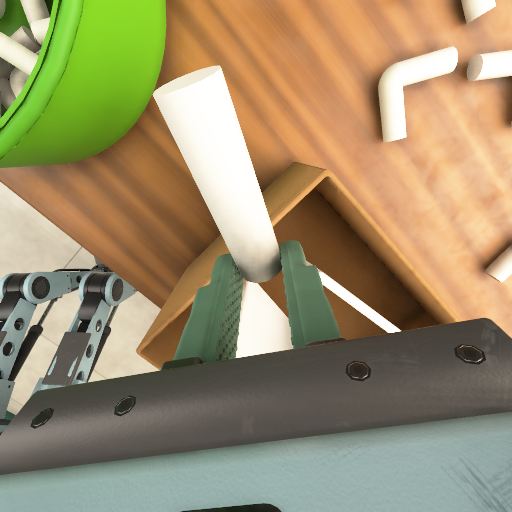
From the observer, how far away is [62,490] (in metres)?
0.048

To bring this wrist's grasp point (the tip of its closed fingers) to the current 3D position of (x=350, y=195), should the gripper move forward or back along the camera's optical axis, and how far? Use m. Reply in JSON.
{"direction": "forward", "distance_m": 0.079}

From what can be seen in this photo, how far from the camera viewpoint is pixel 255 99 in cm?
40.3

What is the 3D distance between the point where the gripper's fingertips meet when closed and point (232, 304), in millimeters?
37

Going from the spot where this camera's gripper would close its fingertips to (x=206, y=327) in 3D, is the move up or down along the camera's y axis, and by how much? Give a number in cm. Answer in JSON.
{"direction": "down", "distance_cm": 2.1}

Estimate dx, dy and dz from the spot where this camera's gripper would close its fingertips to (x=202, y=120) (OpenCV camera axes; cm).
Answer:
(-2.0, -4.7, -6.4)

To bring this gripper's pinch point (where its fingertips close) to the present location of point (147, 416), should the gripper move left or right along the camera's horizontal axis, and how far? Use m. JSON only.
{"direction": "left", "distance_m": 0.025}

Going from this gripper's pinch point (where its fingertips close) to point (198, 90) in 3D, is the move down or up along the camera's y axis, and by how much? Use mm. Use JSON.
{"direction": "up", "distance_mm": 53}

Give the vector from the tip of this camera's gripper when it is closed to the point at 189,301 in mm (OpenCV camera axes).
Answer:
(-66, 40, 115)

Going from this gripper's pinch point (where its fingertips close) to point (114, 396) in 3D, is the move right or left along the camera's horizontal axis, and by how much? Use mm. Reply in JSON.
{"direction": "left", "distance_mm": 35}

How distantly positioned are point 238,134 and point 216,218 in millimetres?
35

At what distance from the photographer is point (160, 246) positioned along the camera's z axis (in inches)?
18.95

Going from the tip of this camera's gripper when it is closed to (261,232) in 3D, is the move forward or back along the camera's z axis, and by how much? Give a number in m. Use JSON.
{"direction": "back", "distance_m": 0.029}

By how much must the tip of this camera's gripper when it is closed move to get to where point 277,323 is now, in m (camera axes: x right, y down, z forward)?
(0.022, 0.073, 0.168)

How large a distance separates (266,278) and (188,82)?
0.088m

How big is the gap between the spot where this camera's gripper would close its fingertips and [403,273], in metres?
0.244

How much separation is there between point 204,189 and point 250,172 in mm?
19

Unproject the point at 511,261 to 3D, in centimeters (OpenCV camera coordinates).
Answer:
(41.6, 0.9, 45.6)

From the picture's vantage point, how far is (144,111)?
1.343ft

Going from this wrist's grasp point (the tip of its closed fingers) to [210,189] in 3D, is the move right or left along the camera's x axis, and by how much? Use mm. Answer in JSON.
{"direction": "left", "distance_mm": 20}
